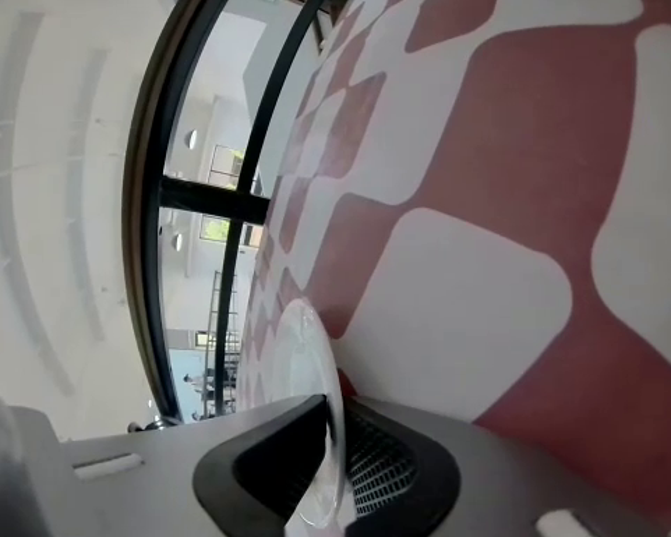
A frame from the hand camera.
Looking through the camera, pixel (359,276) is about 11.1 cm away.
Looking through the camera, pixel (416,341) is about 7.4 cm away.
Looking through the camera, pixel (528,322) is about 4.3 cm away.
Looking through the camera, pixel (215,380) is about 59.9 cm away.
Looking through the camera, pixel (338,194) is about 14.6 cm away.
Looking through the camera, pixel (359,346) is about 10.2 cm away.
